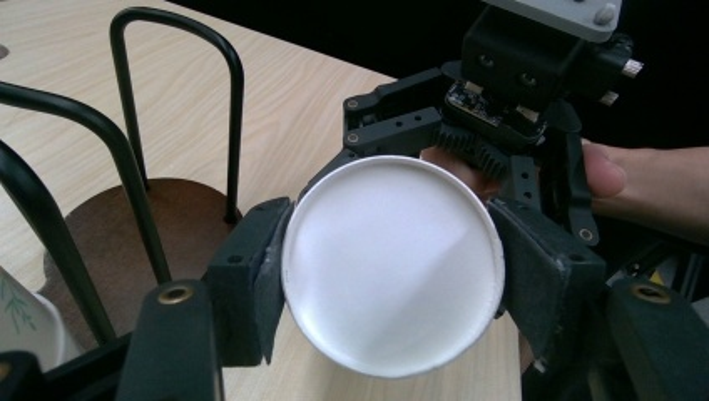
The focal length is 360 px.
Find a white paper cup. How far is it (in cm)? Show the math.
Position in the image: (395, 263)
Opposite edges: (393, 156), (393, 376)
Size in pixels = 376 − 156 = 220 px
Real size ≈ 5.1 cm
Depth = focal length × real size ÷ size in pixels = 360 × 5.1 ÷ 220 = 8.3 cm
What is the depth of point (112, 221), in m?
0.219
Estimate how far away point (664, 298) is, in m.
0.062
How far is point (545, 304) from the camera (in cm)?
7.3
